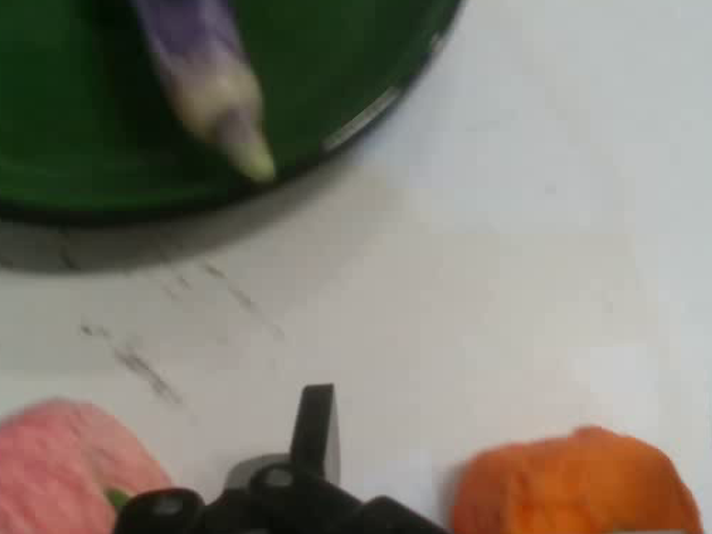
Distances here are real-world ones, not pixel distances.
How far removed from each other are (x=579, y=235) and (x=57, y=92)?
0.162 meters

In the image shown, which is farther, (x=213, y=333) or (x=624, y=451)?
(x=213, y=333)

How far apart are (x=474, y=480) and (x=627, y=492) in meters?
0.040

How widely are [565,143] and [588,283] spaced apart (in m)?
0.046

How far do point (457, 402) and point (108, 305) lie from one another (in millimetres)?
103

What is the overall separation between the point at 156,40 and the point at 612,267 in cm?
14.6

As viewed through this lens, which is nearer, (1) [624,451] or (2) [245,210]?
(1) [624,451]

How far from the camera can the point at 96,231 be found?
251 mm

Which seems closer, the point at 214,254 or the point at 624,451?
the point at 624,451

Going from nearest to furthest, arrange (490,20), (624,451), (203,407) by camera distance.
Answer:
(624,451) < (203,407) < (490,20)

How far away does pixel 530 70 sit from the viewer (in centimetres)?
27.6

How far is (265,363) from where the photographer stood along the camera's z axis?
0.797 feet

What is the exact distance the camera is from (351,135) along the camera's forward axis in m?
0.236

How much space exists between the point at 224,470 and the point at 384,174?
9.9 cm

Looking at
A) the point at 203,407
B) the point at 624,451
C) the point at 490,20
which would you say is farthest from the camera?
the point at 490,20

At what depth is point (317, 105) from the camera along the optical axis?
0.251 m

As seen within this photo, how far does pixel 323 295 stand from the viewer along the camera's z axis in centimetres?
25.0

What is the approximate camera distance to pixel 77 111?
254 millimetres

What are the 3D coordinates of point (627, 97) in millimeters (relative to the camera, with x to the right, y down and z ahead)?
(87, -55, 275)

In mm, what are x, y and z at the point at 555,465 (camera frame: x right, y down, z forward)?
(45, 45, 194)

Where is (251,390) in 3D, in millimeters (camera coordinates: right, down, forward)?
(-29, 35, 241)

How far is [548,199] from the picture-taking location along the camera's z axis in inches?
10.37

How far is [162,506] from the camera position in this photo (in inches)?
4.70
